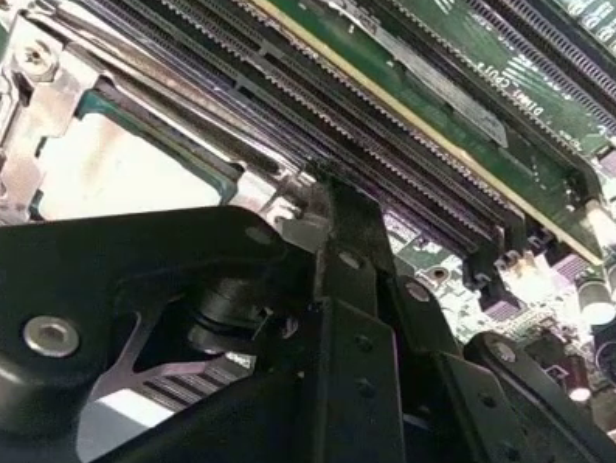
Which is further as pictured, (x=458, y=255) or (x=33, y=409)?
(x=458, y=255)

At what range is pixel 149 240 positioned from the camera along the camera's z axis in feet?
0.32

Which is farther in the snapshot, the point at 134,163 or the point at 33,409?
the point at 134,163

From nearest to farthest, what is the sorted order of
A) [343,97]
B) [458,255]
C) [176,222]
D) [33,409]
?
[33,409] < [176,222] < [343,97] < [458,255]

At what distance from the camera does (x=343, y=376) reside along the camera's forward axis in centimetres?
8.1

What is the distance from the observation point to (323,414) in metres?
0.07

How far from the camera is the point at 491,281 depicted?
0.15 m

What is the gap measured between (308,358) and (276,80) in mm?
76

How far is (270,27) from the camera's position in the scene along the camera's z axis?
0.443 feet

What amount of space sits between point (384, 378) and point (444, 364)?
0.053 feet

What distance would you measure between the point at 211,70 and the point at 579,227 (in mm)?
86

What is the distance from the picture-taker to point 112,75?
144 millimetres

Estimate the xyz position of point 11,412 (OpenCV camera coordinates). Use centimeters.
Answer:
(-3.3, 2.0, 6.6)

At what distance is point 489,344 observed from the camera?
0.12m

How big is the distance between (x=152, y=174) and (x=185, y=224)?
0.181ft

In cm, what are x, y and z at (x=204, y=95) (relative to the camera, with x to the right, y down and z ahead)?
(-2.4, -3.2, 14.5)

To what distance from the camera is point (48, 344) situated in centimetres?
6.9

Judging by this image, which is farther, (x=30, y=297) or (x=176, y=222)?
(x=176, y=222)

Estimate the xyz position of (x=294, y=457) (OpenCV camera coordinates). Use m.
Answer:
(-0.002, 0.027, 0.071)

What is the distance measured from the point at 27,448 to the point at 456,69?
0.355 feet

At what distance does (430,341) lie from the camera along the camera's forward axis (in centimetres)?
10.8

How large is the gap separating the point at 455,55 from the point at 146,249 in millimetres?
79

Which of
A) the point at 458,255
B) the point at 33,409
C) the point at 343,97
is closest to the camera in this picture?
the point at 33,409
